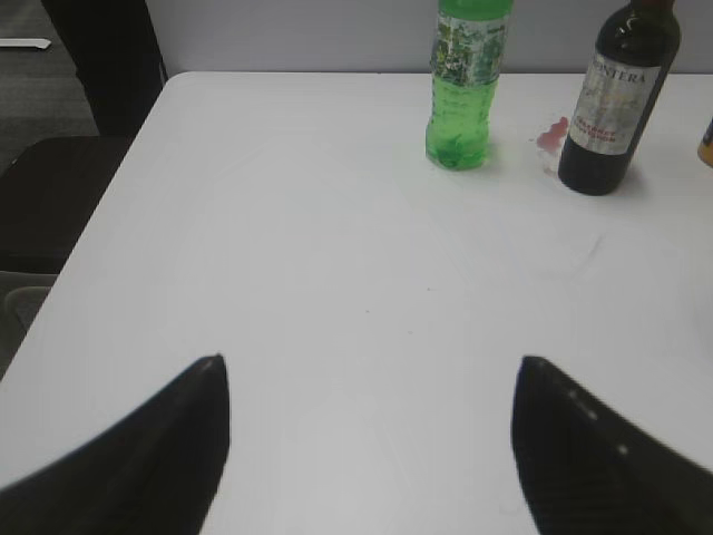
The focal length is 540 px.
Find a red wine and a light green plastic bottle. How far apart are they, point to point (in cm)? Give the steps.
Red wine: pixel (617, 99), depth ~ 42.5 cm
Light green plastic bottle: pixel (467, 84), depth ~ 45.5 cm
Offset across the image ~ 11.2 cm
Depth offset = 45.5 - 42.5 = 3.0 cm
Straight-line distance = sqrt(offset across the image**2 + depth offset**2) = sqrt(11.2**2 + 3.0**2) = 11.6 cm
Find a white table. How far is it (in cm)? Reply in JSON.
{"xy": [334, 291], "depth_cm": 43.1}
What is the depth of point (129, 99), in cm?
101.9
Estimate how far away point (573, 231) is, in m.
0.47
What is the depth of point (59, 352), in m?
0.40
